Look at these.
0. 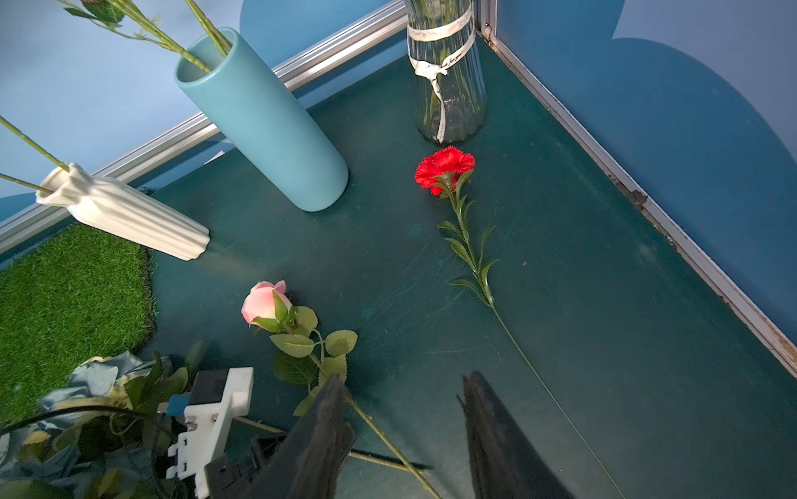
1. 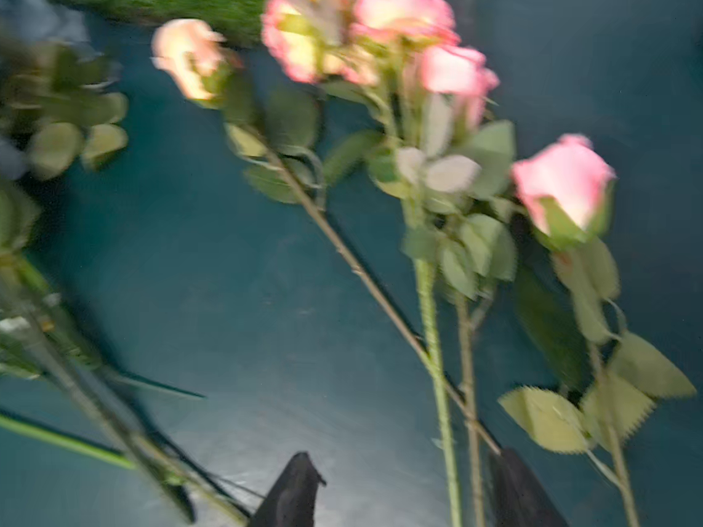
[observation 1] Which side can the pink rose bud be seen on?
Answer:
Right
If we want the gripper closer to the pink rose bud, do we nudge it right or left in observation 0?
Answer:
Left
